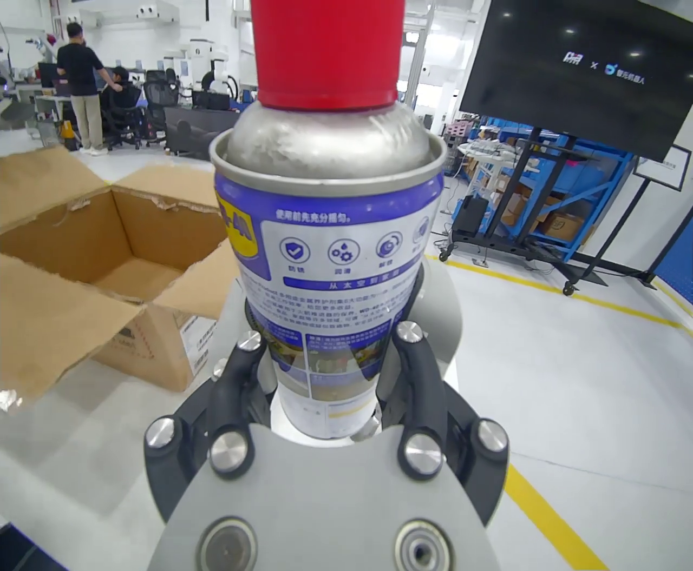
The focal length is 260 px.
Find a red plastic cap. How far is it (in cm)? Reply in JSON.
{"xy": [321, 54], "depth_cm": 4.8}
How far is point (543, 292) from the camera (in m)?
1.872
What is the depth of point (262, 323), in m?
0.087
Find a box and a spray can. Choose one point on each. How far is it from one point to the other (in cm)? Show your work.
Box: pixel (564, 226), depth: about 229.1 cm
Spray can: pixel (328, 179), depth: about 5.4 cm
Difference across the image: about 222.0 cm
Depth difference = 229.1 - 5.4 = 223.7 cm
Total distance = sqrt(difference across the image^2 + depth difference^2) = sqrt(222.0^2 + 223.7^2) = 315.2 cm
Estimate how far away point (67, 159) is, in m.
0.437
